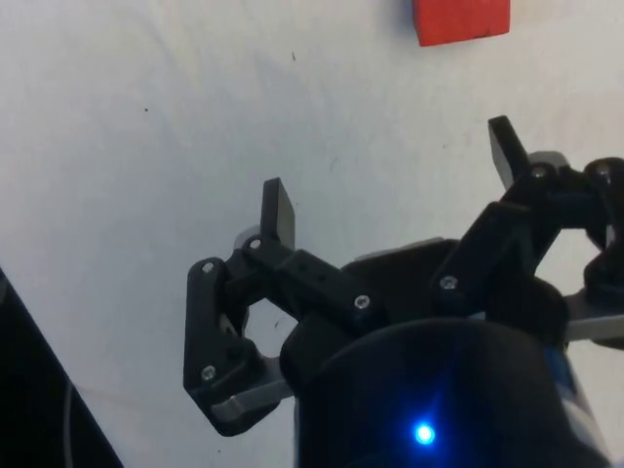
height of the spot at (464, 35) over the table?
5.0 cm.
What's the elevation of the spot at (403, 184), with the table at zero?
0.0 cm.
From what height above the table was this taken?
39.1 cm.
